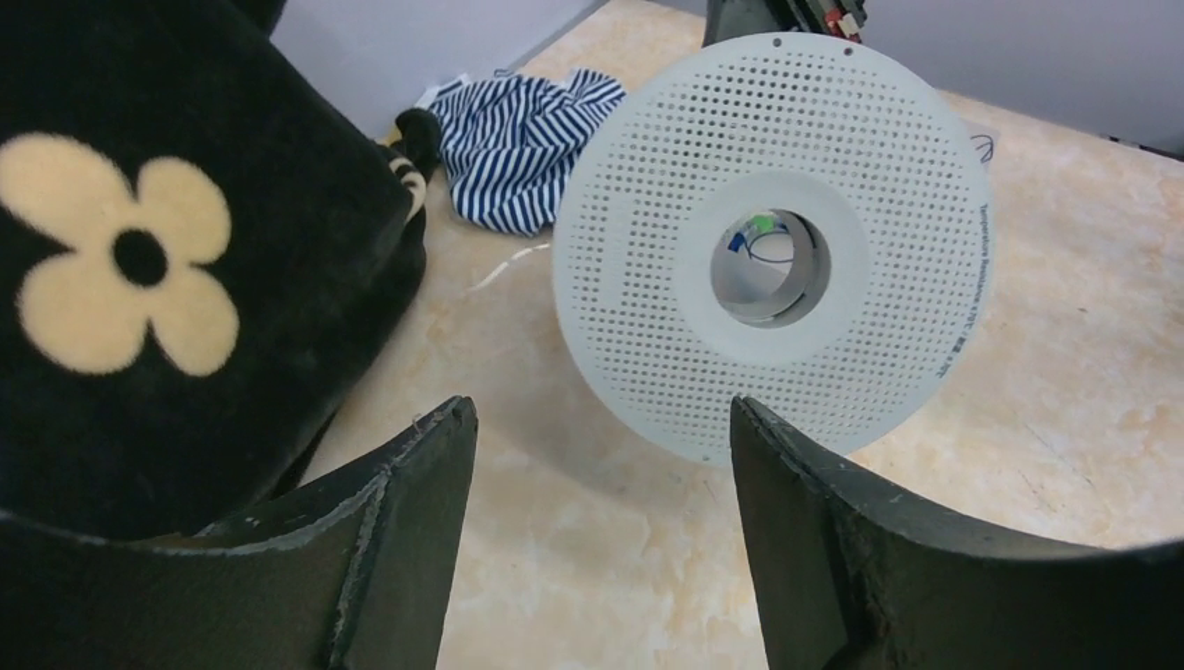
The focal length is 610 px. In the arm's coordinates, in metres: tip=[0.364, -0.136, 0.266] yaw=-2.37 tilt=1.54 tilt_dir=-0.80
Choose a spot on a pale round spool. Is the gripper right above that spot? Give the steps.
Pale round spool: pixel (786, 122)
Where the gripper would land: (624, 638)
Error right in the picture ≈ 0.078 m
Error up in the picture ≈ 0.149 m
Picture right, in the arm's axes = (cos(yaw), sin(yaw)) = (cos(-2.37), sin(-2.37)) = (-0.717, -0.697)
Picture up, in the arm's axes = (-sin(yaw), cos(yaw)) = (0.697, -0.717)
Move = error right · picture right + error up · picture up = 0.078 · (-0.717, -0.697) + 0.149 · (0.697, -0.717) = (0.048, -0.161) m
Target = tip + move = (0.364, -0.136) + (0.048, -0.161) = (0.412, -0.297) m
Distance to move = √(0.048² + (-0.161)²) = 0.168 m
Lined up (within 0.02 m)? 0.168 ≥ 0.02, so no
